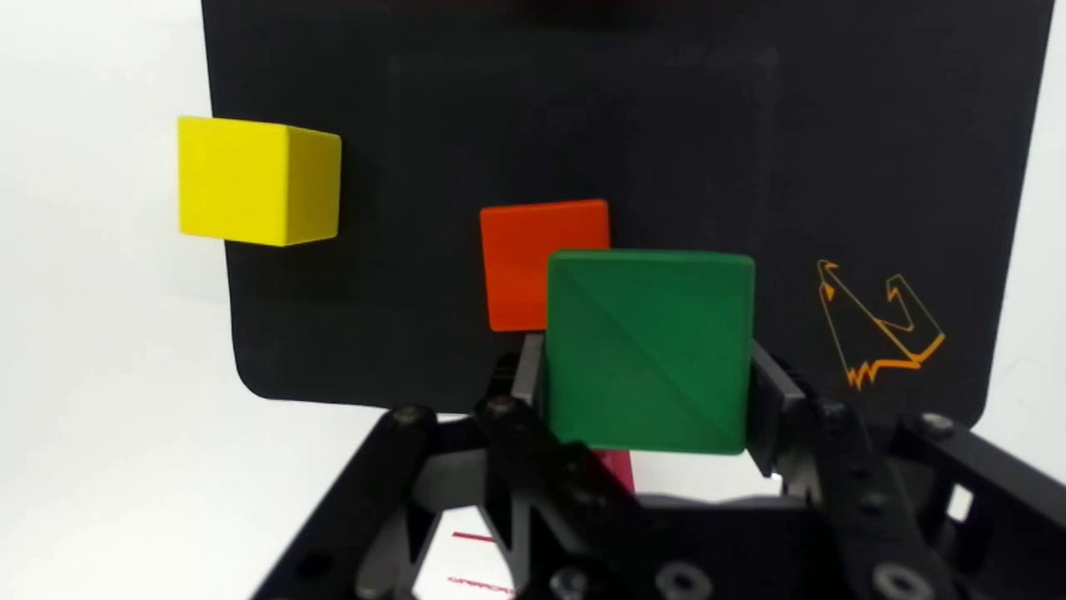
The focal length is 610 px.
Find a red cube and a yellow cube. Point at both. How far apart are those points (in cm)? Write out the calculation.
Red cube: at (518, 266), depth ≈ 24.0 cm
Yellow cube: at (232, 179), depth ≈ 25.0 cm
Offset in the image plane ≈ 12.3 cm
Depth offset = 25.0 - 24.0 = 1.0 cm
Distance = sqrt(offset in the image plane^2 + depth offset^2) = sqrt(12.3^2 + 1.0^2) = 12.3 cm
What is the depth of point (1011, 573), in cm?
10.1
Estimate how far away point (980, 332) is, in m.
0.27
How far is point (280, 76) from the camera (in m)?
0.29
